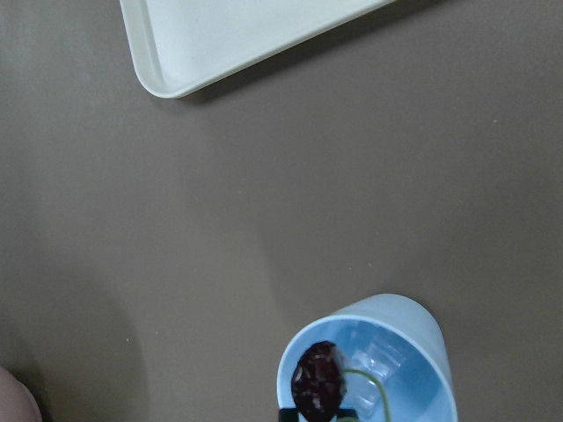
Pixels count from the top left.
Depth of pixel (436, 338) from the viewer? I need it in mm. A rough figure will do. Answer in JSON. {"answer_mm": 202}
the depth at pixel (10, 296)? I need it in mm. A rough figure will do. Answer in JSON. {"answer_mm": 401}
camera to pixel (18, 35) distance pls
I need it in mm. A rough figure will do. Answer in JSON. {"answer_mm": 377}
